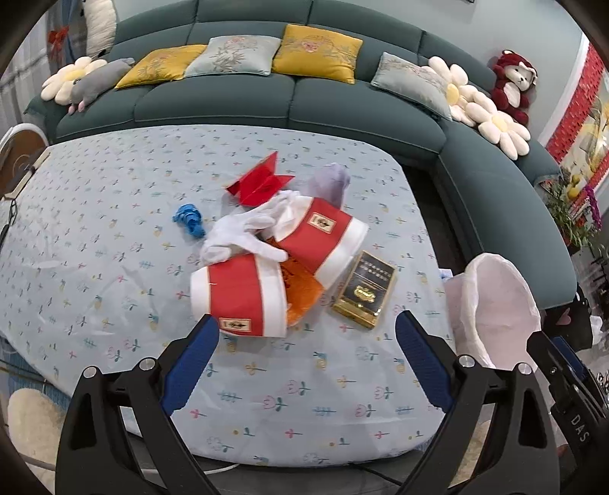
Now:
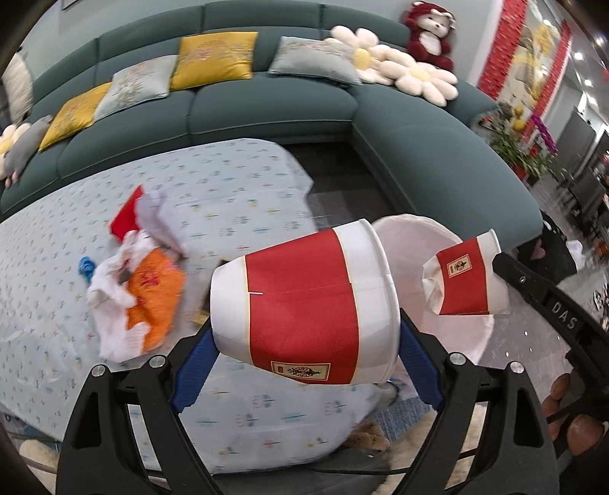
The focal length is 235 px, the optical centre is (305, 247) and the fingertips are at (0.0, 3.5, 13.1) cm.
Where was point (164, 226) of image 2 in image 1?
[338, 202]
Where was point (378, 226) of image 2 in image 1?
[480, 260]
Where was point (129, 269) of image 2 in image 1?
[274, 234]
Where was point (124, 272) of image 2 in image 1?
[258, 235]
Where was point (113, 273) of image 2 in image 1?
[252, 232]
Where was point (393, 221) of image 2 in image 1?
[489, 257]
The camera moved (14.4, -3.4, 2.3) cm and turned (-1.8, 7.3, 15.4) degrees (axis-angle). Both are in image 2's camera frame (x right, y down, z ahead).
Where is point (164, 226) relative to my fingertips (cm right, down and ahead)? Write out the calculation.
Same point in image 1: (338, 202)
Lens distortion: too large to triangulate
Depth by eye ≈ 22.6 cm
Right of the camera ≈ -15.6 cm
Down from the camera ≈ -2.3 cm
From the fingertips = (right, down, depth) − fingertips = (-15.6, -2.3, 22.6) − (0.0, 3.5, 13.1) = (-15.6, -5.8, 9.5) cm
Between the fingers? no
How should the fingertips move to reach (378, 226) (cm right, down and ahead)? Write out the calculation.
Same point in image 1: (480, 260)
Lens distortion: too large to triangulate
Depth by eye ≈ 32.7 cm
Right of the camera ≈ 10.5 cm
Down from the camera ≈ -3.0 cm
From the fingertips = (right, down, depth) − fingertips = (10.5, -3.0, 32.7) − (0.0, 3.5, 13.1) = (10.5, -6.5, 19.6) cm
Between the fingers? no
